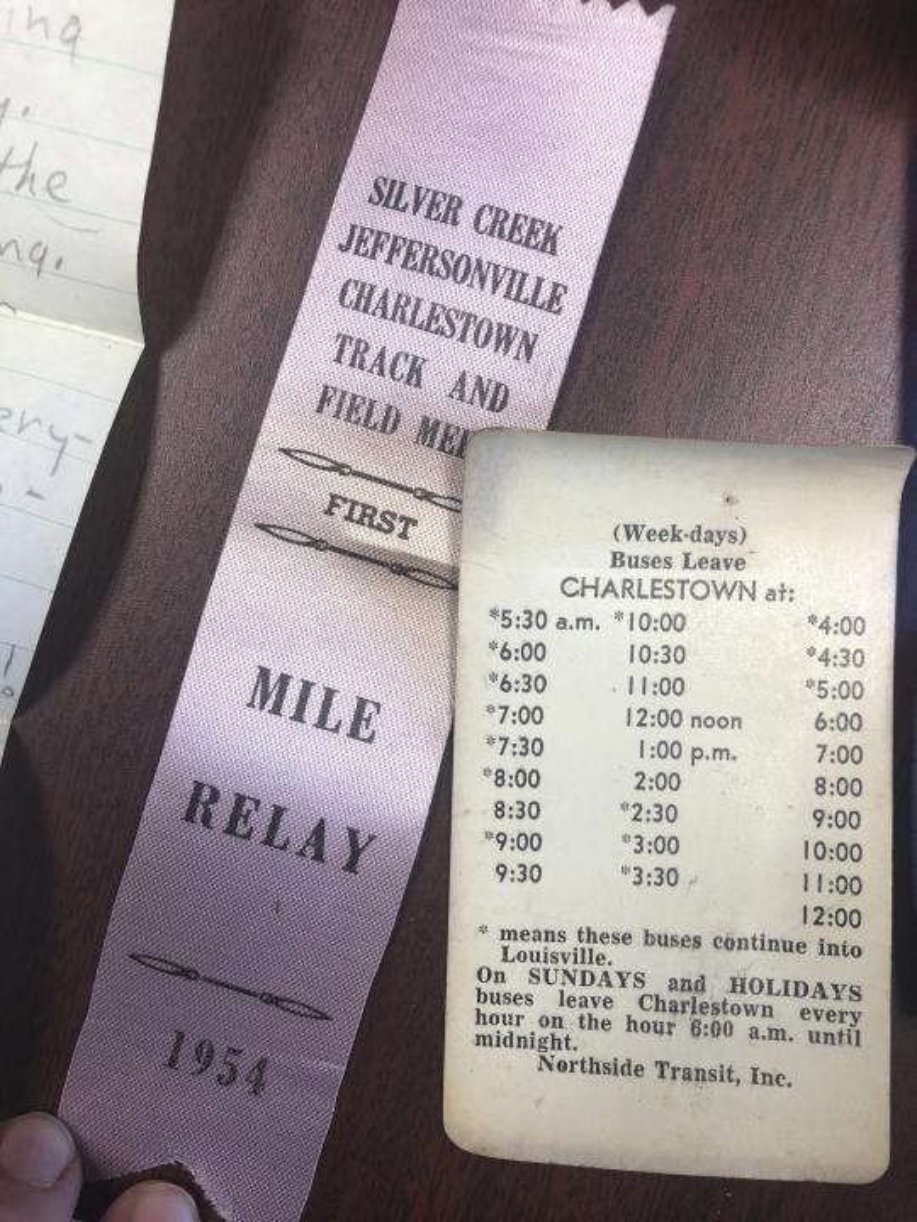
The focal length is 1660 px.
**Question:** Can you estimate how long the yellowed paper at (675,805) is? (in m) Format: JSON
**Answer:** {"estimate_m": 0.097}

**Question:** Would you say the yellowed paper at (675,805) is wider than 0.13 m? Format: JSON
**Answer:** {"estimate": false}

